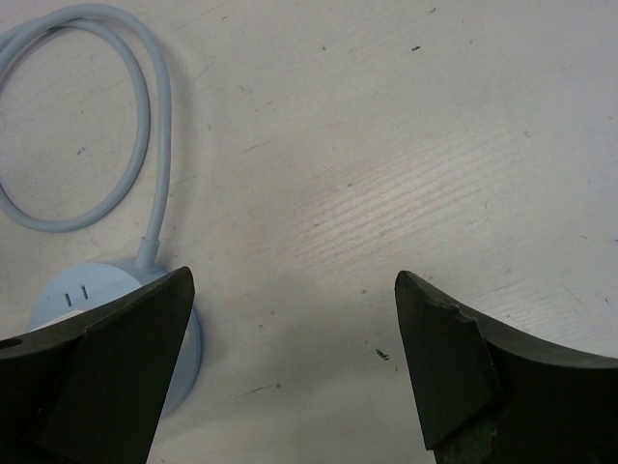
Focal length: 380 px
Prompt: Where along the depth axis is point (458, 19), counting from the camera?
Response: 200 millimetres.

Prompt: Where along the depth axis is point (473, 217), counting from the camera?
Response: 193 millimetres.

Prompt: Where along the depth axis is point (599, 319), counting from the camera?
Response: 177 millimetres.

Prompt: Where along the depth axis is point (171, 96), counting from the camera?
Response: 240 millimetres.

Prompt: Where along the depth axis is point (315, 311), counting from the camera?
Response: 210 millimetres.

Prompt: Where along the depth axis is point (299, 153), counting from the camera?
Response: 217 millimetres.

